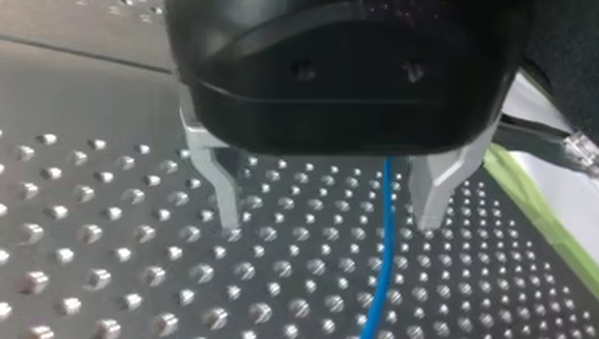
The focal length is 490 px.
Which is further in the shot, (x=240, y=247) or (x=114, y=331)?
(x=240, y=247)

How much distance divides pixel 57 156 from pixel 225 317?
0.311 ft

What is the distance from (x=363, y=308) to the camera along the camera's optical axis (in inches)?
8.87

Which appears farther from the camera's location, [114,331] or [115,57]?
[115,57]

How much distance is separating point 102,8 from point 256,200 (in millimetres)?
160

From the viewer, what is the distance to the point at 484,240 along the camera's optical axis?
33.4cm

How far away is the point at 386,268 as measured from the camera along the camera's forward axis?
247 millimetres

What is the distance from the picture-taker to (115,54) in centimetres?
27.4

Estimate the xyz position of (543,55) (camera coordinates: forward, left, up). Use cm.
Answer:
(86.9, -42.2, 19.6)

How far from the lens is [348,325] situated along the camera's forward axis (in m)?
0.214

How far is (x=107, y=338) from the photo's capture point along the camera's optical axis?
156mm

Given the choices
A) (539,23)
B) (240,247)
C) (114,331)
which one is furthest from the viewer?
(539,23)

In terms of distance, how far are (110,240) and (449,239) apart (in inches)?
8.24

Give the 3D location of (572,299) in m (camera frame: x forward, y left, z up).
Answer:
(0.337, -0.187, -0.089)

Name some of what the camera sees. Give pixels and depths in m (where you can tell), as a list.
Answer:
- blue cable (384, 263)
- counter (68, 263): 0.169 m

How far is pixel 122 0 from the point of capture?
1.057 feet

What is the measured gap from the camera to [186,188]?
224 millimetres

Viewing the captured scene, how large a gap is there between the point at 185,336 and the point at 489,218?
0.265 meters
